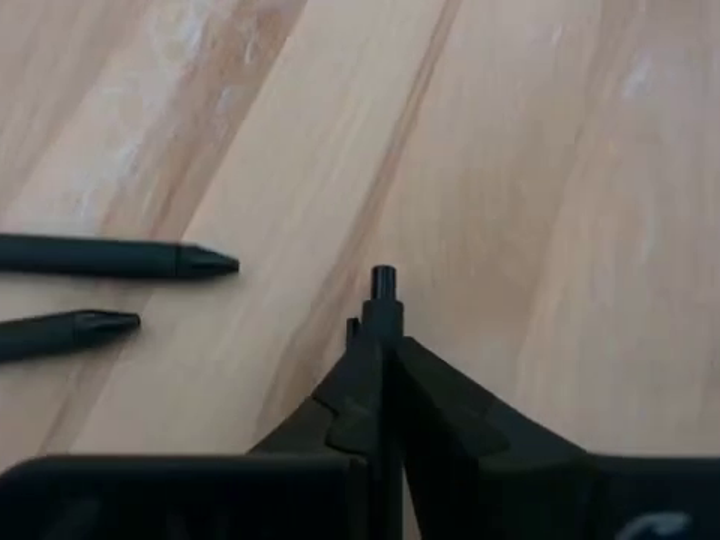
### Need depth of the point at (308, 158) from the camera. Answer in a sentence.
By my estimate, the point at (308, 158) is 13.7 centimeters from the camera.

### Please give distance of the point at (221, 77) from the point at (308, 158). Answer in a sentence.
The distance from the point at (221, 77) to the point at (308, 158) is 3.8 centimeters.

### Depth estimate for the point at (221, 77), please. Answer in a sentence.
The z-distance from the camera to the point at (221, 77) is 14.3 centimeters.

